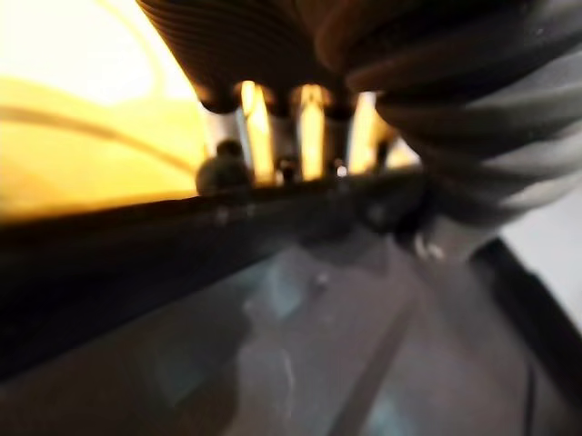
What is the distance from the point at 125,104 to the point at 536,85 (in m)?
0.150

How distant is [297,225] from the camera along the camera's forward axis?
0.264 feet

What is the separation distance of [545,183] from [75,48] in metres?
0.184

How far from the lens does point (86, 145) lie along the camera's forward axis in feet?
0.370

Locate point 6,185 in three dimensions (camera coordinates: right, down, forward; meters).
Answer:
(-0.081, -0.011, 0.075)

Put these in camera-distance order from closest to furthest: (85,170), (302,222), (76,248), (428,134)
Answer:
(76,248) < (428,134) < (302,222) < (85,170)

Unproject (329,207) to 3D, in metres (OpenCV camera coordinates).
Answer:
(0.009, -0.005, 0.083)

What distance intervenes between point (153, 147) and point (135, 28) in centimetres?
6.5

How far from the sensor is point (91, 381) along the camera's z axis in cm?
6.0

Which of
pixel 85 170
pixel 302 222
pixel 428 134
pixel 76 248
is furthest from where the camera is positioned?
pixel 85 170

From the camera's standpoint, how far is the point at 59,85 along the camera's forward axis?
11.4 cm

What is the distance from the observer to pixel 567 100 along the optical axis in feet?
0.163

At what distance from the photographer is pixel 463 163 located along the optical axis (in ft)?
0.191

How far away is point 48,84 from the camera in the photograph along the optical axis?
0.111m

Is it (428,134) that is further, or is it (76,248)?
(428,134)

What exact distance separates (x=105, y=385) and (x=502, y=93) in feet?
0.328

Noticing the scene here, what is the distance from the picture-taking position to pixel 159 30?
0.052 metres

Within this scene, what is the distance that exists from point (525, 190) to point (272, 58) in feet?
0.222

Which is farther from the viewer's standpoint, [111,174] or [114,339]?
[111,174]

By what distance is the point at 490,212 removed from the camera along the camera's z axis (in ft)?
0.233

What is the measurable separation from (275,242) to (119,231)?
0.142 feet

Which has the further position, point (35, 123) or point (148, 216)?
point (35, 123)

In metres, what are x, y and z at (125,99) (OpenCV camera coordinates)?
(-0.081, -0.059, 0.128)
